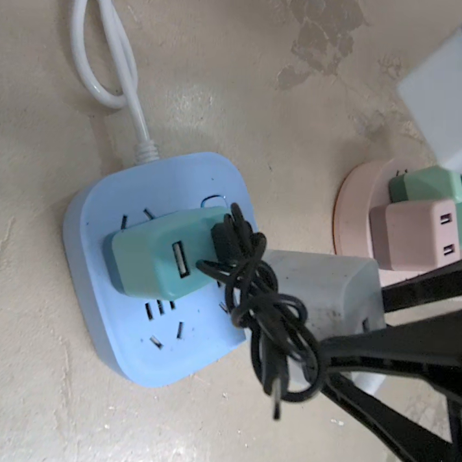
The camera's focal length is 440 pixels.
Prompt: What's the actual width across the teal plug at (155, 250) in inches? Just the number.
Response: 1.2

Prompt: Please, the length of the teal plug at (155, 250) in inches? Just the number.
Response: 1.7

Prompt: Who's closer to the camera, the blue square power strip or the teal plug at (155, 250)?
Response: teal plug

